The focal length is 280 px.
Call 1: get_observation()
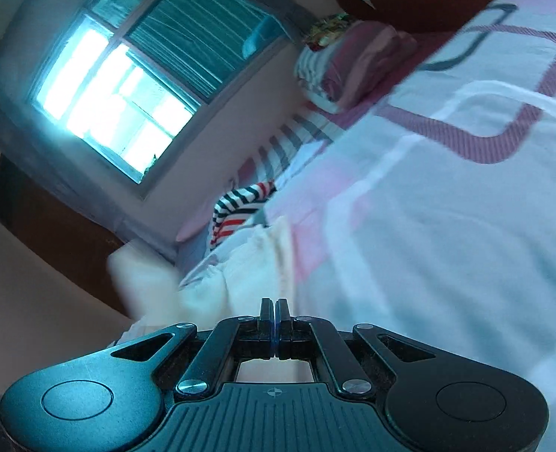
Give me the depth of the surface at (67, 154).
~1.67 metres

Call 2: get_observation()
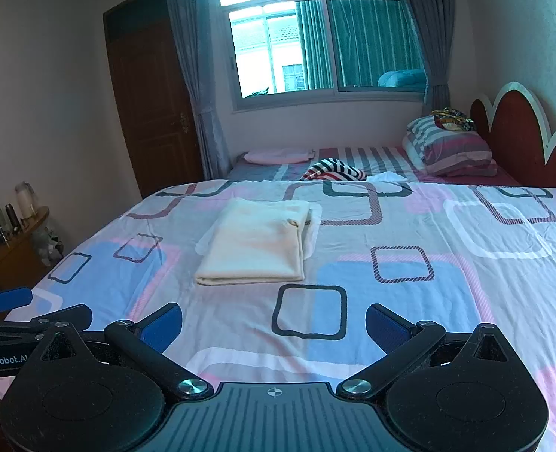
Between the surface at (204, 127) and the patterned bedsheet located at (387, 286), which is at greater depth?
the surface at (204, 127)

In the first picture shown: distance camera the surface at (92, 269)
~2.13 metres

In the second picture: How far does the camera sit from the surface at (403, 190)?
~0.63 metres

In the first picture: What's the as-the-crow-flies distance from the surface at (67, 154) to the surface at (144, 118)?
~0.69 metres

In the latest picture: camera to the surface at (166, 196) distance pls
~0.75 metres

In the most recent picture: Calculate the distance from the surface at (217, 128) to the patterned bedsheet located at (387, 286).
~2.16 metres

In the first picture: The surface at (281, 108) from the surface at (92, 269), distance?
~2.12 metres

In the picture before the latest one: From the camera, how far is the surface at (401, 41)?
~0.93 metres

